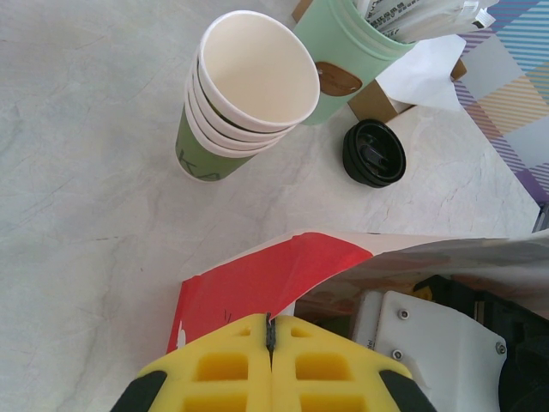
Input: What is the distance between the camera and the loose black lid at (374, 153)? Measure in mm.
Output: 446 millimeters
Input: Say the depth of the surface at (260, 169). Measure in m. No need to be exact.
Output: 0.39 meters
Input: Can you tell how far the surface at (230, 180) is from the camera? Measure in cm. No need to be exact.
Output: 37 centimeters
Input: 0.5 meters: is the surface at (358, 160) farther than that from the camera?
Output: no
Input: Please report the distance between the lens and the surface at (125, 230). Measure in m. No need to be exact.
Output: 0.31 meters
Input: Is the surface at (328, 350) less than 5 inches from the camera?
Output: yes
